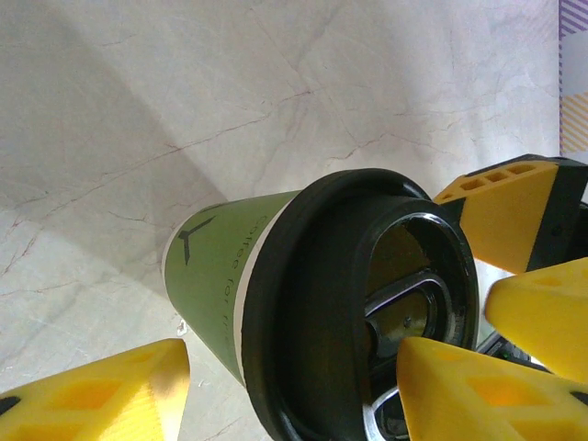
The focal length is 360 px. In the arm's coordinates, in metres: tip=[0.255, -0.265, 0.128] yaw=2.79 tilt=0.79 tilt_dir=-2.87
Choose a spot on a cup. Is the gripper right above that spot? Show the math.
Cup: pixel (221, 266)
Where the gripper would land: (291, 358)
Gap right in the image ≈ -0.001 m
Gap up in the image ≈ 0.020 m
Image right, in the arm's axes = (cos(yaw), sin(yaw)) = (cos(2.79), sin(2.79)) = (-0.939, 0.344)
Image up, in the arm's axes = (-sin(yaw), cos(yaw)) = (-0.344, -0.939)
Move = gap right × image right + gap up × image up = -0.001 × (-0.939, 0.344) + 0.020 × (-0.344, -0.939) = (-0.006, -0.019) m
Goal = tip + move = (0.255, -0.265) + (-0.006, -0.019) = (0.249, -0.284) m
Distance to move = √((-0.006)² + (-0.019)²) = 0.01992 m
Lined up (within 0.02 m)? 0.01992 < 0.02, so yes
